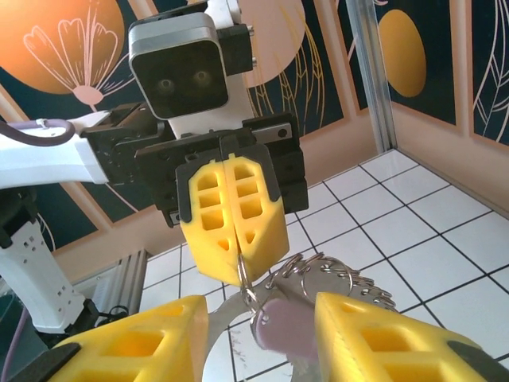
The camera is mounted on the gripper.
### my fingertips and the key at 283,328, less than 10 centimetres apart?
Yes.

